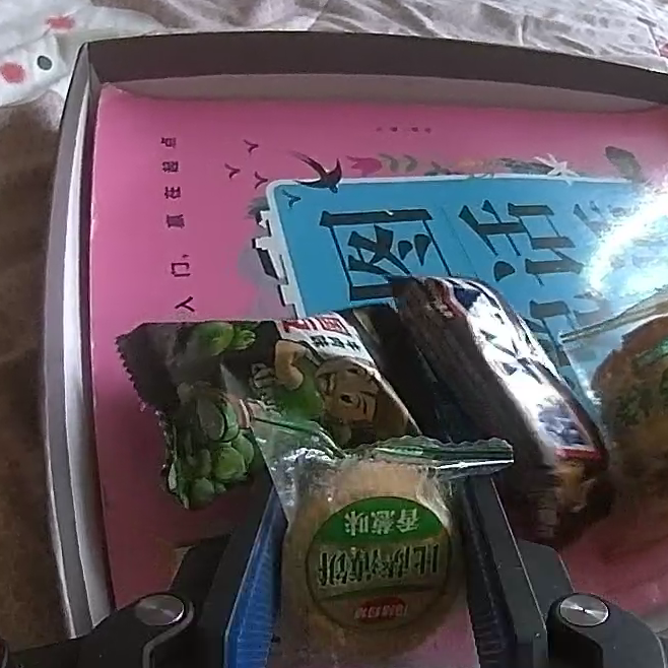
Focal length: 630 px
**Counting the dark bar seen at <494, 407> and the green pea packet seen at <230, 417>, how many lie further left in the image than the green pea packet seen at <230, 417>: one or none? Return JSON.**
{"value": "none"}

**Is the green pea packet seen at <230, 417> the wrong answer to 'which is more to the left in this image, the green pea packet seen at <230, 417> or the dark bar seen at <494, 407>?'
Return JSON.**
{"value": "no"}

